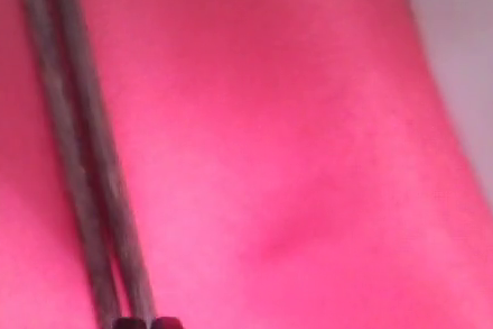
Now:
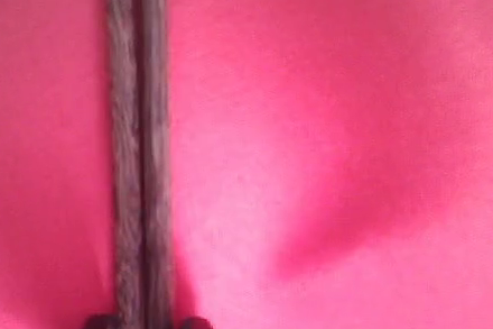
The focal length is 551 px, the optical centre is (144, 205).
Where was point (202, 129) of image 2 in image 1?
[158, 156]
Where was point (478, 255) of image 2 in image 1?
[393, 259]
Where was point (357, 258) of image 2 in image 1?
[292, 264]
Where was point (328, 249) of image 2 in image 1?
[268, 257]
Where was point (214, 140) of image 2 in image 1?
[168, 165]
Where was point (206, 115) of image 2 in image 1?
[161, 144]
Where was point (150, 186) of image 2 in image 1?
[114, 204]
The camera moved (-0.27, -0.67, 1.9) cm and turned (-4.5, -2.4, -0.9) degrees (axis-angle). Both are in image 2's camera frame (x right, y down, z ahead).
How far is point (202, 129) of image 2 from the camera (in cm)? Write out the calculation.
In image 1: (158, 156)
Lens distortion: small
Without the rotation = (158, 156) rotated by (4.5, 2.4, 0.9) degrees = (183, 112)
Shift in x = 183 - 202 = -19 px
Pixels from centre = 183 - 144 = 39 px
Depth = (focal length * move right - pixels from centre * move ahead) / shift = (551 * (-0.27) - 39 * 1.9) / (-19) = (-148.77 - 74.1) / (-19) = -222.87 / (-19) = 11.7 cm
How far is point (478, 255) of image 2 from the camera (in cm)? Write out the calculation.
In image 1: (393, 259)
Lens distortion: small
Without the rotation = (393, 259) rotated by (4.5, 2.4, 0.9) degrees = (419, 220)
Shift in x = 419 - 478 = -59 px
Pixels from centre = 419 - 144 = 275 px
Depth = (focal length * move right - pixels from centre * move ahead) / shift = (551 * (-0.27) - 275 * 1.9) / (-59) = (-148.77 - 522.5) / (-59) = -671.27 / (-59) = 11.4 cm
